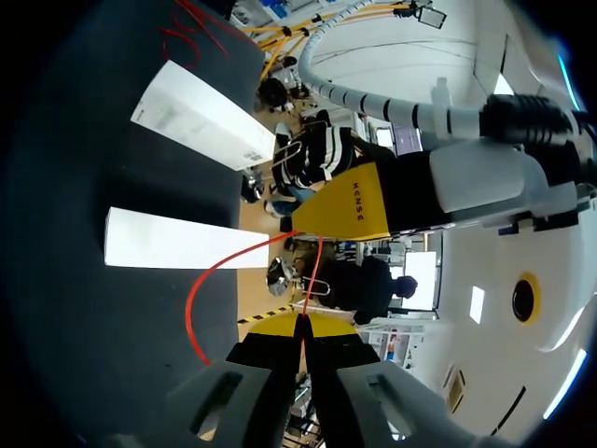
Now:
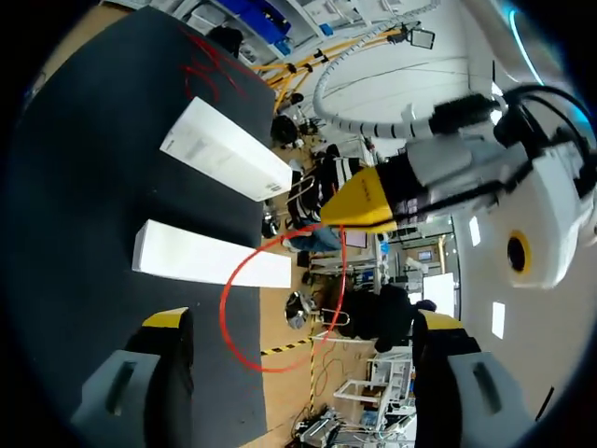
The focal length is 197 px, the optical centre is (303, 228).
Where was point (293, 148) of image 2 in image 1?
[282, 112]
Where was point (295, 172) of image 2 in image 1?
[281, 136]
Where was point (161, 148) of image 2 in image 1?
[132, 119]
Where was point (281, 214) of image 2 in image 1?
[265, 178]
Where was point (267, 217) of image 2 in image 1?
[251, 181]
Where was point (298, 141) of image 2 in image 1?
[287, 104]
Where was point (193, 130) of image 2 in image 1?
[163, 98]
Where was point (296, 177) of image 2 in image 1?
[282, 142]
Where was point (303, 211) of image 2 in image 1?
[287, 177]
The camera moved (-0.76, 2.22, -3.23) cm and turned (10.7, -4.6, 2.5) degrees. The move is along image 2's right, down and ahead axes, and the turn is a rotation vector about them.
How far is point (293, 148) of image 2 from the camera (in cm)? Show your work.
In image 1: (282, 112)
Lens distortion: too large to triangulate
Depth: about 218.2 cm
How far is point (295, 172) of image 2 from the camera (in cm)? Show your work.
In image 1: (281, 136)
Lens distortion: too large to triangulate
Depth: about 213.2 cm
